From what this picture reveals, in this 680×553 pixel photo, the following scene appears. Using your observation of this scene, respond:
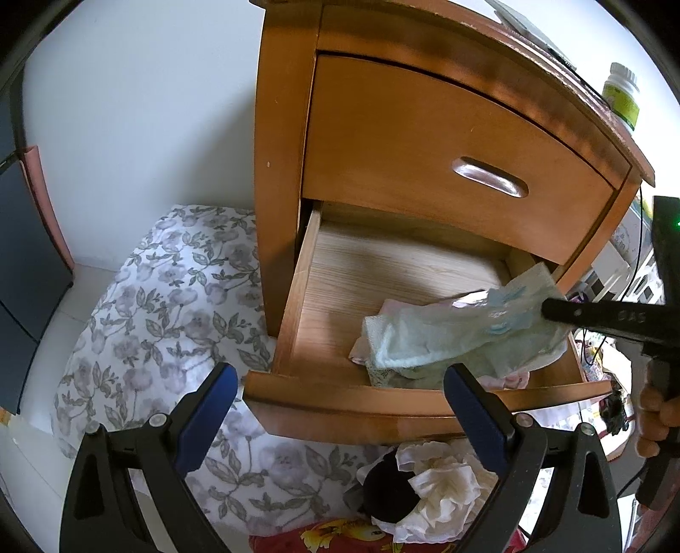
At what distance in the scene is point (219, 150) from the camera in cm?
55.6

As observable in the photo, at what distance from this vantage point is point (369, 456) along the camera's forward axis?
0.341 meters

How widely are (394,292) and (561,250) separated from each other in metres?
0.254

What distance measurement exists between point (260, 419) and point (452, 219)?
0.873 ft

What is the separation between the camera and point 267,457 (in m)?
0.317

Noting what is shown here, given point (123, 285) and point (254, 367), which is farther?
point (123, 285)

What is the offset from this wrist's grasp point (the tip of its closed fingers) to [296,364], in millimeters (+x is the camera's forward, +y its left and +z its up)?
(114, 42, -36)

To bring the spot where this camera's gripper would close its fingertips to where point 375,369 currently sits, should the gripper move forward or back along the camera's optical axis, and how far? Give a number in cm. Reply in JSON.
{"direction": "forward", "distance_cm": 10.8}

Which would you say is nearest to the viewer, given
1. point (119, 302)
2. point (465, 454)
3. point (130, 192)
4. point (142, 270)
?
point (465, 454)

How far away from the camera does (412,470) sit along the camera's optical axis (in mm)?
196

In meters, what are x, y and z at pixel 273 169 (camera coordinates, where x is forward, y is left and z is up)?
(0.223, 0.063, 0.117)

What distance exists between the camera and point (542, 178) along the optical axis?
197 millimetres

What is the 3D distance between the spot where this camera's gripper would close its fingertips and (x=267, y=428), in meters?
0.127

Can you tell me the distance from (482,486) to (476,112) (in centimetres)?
33.6

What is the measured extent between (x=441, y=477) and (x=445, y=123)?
30.7cm

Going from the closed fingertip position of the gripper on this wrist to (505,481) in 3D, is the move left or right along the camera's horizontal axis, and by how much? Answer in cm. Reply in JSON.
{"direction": "right", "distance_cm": 4.3}

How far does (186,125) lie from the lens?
0.494m

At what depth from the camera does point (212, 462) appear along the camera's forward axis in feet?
0.960

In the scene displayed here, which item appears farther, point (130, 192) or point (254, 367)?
point (130, 192)

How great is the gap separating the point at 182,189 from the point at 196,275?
1.128 feet

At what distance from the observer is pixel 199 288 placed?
48.5 centimetres

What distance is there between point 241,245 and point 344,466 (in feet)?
1.664

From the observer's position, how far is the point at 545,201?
0.709 ft

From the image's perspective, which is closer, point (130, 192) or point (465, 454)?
point (465, 454)

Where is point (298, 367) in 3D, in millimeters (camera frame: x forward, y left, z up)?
(243, 39, -73)

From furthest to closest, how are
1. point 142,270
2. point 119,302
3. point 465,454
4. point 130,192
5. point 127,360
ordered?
point 130,192 → point 142,270 → point 119,302 → point 127,360 → point 465,454

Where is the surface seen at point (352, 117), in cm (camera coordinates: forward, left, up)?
(18.7, -1.1, 15.0)
